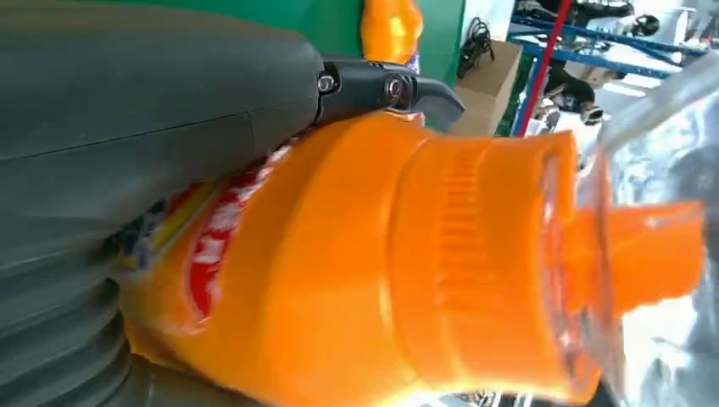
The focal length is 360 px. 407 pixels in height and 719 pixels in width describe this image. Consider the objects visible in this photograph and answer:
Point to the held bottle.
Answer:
(407,270)

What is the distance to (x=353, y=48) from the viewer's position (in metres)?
0.444
